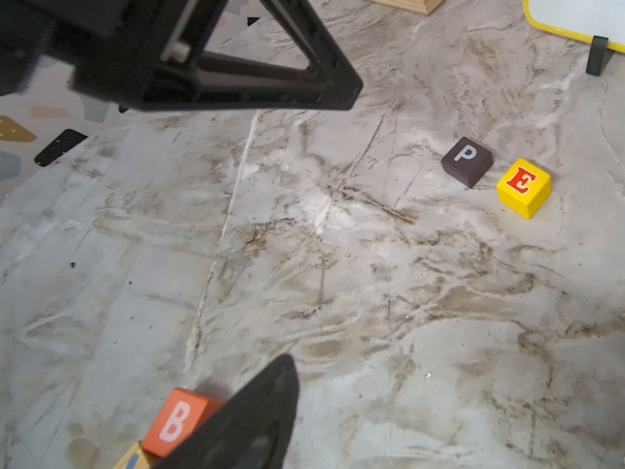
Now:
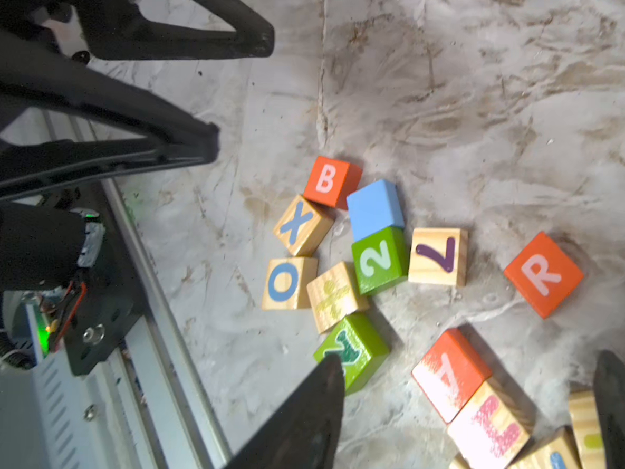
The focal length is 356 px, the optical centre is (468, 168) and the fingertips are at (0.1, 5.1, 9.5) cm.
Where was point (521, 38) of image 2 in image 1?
[411, 257]
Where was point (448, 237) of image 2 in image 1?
out of view
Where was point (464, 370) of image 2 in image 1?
out of view
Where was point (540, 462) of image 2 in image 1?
out of view
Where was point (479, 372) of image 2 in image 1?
out of view
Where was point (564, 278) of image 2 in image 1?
out of view
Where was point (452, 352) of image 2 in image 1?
out of view
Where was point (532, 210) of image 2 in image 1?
[404, 466]
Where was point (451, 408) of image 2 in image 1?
out of view
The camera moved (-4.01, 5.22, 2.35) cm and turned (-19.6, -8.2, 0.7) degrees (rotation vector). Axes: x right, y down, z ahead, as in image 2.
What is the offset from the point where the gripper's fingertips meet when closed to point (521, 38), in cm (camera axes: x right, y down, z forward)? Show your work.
Match in image 1: (411, 257)
Lens distortion: small, but non-square pixels can throw off triangulation
Depth ~ 24.2 cm
Right of the camera ~ 3.6 cm
Down from the camera ~ -8.3 cm
Offset = (right, down, depth) - fingertips = (3.6, -8.3, 24.2) - (0.1, 5.1, 9.5) = (3.5, -13.4, 14.7) cm
Is that point where the fingertips would close? no
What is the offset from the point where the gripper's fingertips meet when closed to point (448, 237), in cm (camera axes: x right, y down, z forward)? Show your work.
Match in image 1: out of view, so can't triangulate
Depth ~ 20.1 cm
Right of the camera ~ -1.1 cm
Down from the camera ~ 3.6 cm
Offset = (right, down, depth) - fingertips = (-1.1, 3.6, 20.1) - (0.1, 5.1, 9.5) = (-1.2, -1.5, 10.6) cm
Is that point where the fingertips would close? no
